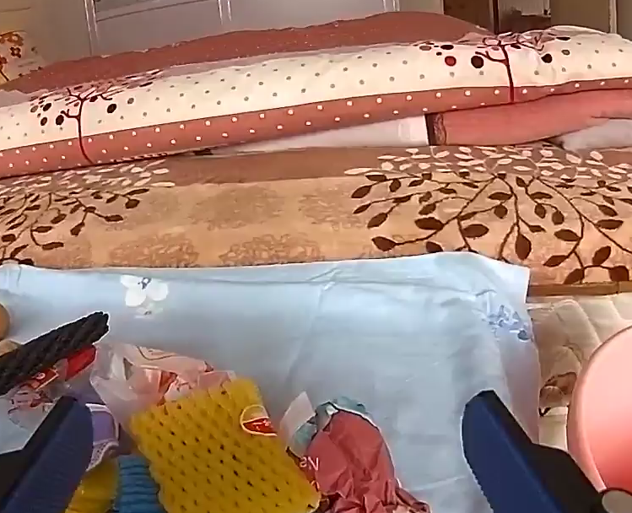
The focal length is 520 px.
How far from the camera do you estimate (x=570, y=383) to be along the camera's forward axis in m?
0.495

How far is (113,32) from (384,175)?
2.709m

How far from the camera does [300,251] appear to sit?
1.595 ft

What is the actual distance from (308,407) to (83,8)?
3.107 meters

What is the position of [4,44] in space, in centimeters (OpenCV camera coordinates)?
(-125.6, -87.8, 172.0)

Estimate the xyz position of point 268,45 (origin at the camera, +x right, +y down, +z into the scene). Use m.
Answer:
(-0.136, -0.635, 1.476)

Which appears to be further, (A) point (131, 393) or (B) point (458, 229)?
(B) point (458, 229)

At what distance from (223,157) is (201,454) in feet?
1.852

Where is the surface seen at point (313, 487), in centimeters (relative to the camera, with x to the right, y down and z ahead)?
(0.0, 8.9, 18.7)

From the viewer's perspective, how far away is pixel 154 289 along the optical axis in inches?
16.45

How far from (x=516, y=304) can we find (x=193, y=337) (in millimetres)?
246

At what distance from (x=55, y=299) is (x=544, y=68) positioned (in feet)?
2.038

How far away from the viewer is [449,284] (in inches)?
15.56

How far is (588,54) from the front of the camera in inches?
22.76

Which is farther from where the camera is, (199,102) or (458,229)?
(199,102)

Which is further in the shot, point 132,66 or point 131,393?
point 132,66

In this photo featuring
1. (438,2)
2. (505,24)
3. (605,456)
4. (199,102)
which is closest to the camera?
(605,456)

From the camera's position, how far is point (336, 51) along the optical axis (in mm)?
673

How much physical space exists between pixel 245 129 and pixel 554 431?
21.35 inches

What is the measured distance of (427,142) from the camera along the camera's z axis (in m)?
0.684

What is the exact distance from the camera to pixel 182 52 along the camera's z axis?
61.96 inches

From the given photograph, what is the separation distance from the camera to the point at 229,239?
0.510 m

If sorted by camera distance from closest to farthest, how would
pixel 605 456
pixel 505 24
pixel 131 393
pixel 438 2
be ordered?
pixel 131 393 → pixel 605 456 → pixel 438 2 → pixel 505 24
